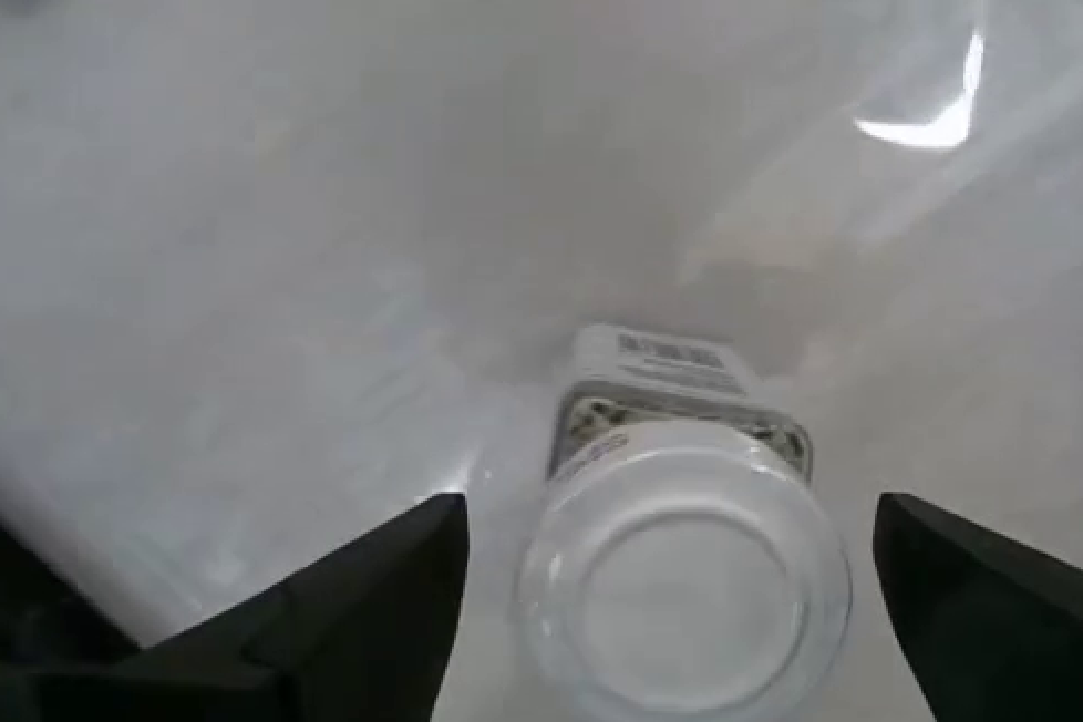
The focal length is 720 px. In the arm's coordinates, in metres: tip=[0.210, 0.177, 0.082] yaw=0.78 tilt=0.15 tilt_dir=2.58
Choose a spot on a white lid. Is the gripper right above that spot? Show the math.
White lid: pixel (685, 576)
Spot straight below the gripper: (679, 530)
Offset right in the image ~ 0.000 m
Offset up in the image ~ 0.000 m
Image right, in the arm's axes = (cos(yaw), sin(yaw)) = (cos(0.78), sin(0.78)) = (0.711, 0.703)
Image up, in the arm's axes = (-sin(yaw), cos(yaw)) = (-0.703, 0.711)
Move = offset right * image right + offset up * image up = 0.000 * (0.711, 0.703) + 0.000 * (-0.703, 0.711) = (0.000, 0.000) m
Goal = tip + move = (0.210, 0.177) + (0.000, 0.000) = (0.210, 0.177) m
Distance to move = sqrt(0.000**2 + 0.000**2) = 0.000 m
Lined up (within 0.02 m)? 0.000 < 0.02, so yes
